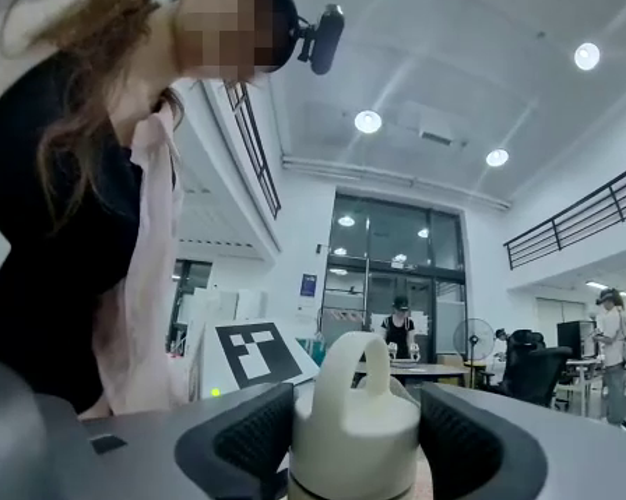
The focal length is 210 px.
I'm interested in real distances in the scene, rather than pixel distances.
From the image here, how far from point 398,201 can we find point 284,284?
356.5cm

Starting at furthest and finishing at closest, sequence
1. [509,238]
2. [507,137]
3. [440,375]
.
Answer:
[509,238]
[507,137]
[440,375]

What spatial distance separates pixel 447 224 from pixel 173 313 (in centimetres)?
730.5

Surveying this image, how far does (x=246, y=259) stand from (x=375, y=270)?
2921mm

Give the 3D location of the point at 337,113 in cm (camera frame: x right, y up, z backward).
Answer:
(42.4, 295.8, -426.3)

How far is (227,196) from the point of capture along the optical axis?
2.750 meters

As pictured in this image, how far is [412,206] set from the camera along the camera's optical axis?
5253 mm

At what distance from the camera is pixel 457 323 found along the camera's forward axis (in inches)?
160.14

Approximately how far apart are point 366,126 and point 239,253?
12.402ft

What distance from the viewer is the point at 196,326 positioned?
413.7 cm

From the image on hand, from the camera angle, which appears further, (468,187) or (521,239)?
(468,187)

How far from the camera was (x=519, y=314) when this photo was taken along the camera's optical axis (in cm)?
366.5

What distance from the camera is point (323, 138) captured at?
4905 millimetres

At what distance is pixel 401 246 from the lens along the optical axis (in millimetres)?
4879

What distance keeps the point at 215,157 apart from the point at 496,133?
5402 mm

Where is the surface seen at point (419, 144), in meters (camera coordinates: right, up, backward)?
(2.357, 2.540, -4.329)

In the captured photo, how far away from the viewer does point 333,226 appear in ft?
16.867

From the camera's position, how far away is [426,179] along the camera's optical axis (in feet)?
16.160

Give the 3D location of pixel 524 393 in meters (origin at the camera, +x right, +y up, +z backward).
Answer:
(1.170, -0.788, -0.645)

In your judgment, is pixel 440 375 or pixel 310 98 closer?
pixel 440 375

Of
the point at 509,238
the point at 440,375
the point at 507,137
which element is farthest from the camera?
the point at 509,238

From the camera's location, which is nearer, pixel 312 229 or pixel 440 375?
pixel 440 375

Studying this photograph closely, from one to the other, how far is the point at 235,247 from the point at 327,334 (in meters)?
2.692
